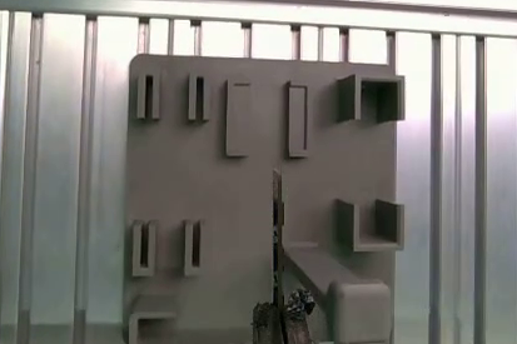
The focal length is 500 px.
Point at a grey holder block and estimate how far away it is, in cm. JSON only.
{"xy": [364, 230], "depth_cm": 37.9}
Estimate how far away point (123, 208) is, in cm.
36.8
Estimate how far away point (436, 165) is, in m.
0.402
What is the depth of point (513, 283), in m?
0.406
